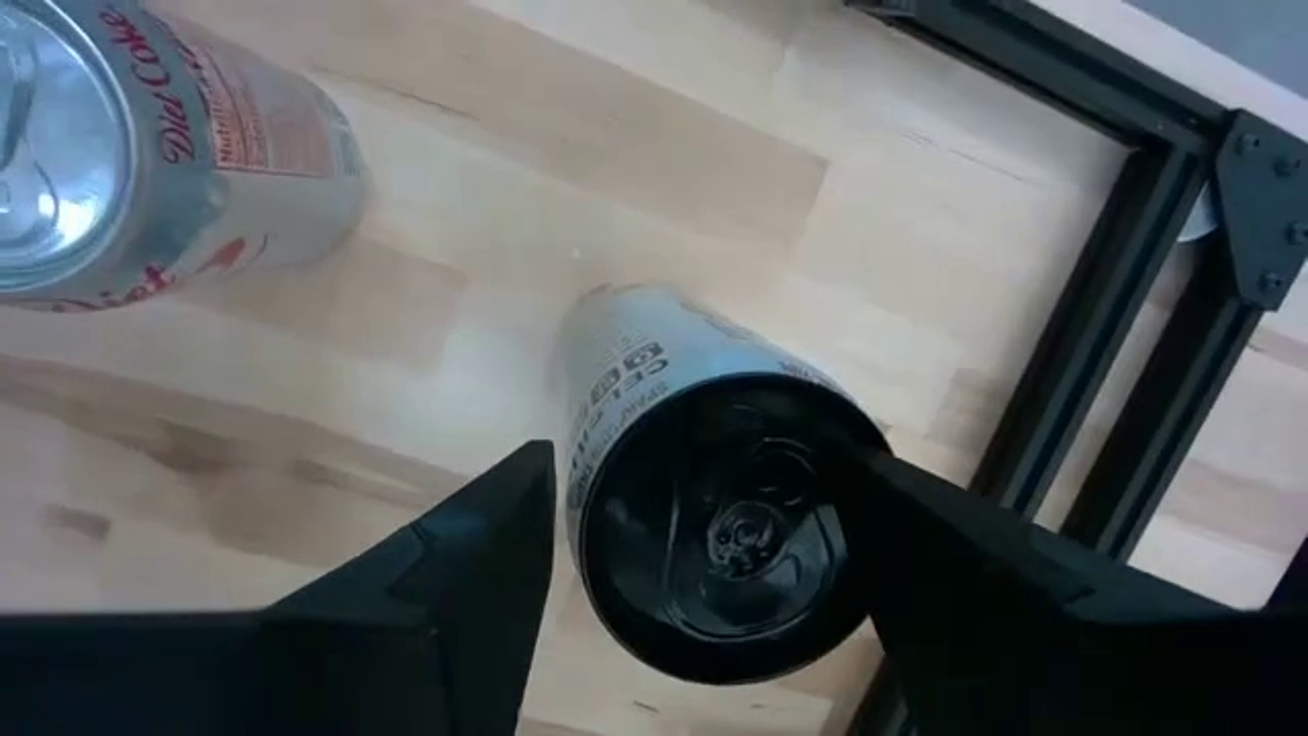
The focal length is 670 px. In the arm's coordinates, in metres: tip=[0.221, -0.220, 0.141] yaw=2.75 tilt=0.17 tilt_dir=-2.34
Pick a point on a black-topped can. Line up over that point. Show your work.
Black-topped can: pixel (720, 440)
Spot straight below the gripper: (714, 474)
Offset right in the image: about 0.000 m
Offset up in the image: about 0.008 m
Image right, in the arm's axes = (cos(yaw), sin(yaw)) = (cos(2.75), sin(2.75)) = (-0.924, 0.382)
Image up, in the arm's axes = (-sin(yaw), cos(yaw)) = (-0.382, -0.924)
Move = offset right * image right + offset up * image up = 0.000 * (-0.924, 0.382) + 0.008 * (-0.382, -0.924) = (-0.003, -0.007) m
New position = tip + move = (0.221, -0.220) + (-0.003, -0.007) = (0.218, -0.227) m
Length of the move = sqrt((-0.003)^2 + (-0.007)^2) = 0.008 m
Lined up to begin with (within 0.02 m)? 0.008 < 0.02, so yes
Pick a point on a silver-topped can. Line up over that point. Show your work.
Silver-topped can: pixel (184, 170)
Spot straight below the gripper: (714, 474)
Offset right in the image: about -0.095 m
Offset up in the image: about 0.050 m
Image right, in the arm's axes = (cos(yaw), sin(yaw)) = (cos(2.75), sin(2.75)) = (-0.924, 0.382)
Image up, in the arm's axes = (-sin(yaw), cos(yaw)) = (-0.382, -0.924)
Move = offset right * image right + offset up * image up = -0.095 * (-0.924, 0.382) + 0.050 * (-0.382, -0.924) = (0.069, -0.082) m
New position = tip + move = (0.221, -0.220) + (0.069, -0.082) = (0.290, -0.302) m
Length of the move = sqrt(0.069^2 + (-0.082)^2) = 0.107 m
Lined up to begin with (within 0.02 m)? 0.107 >= 0.02, so no
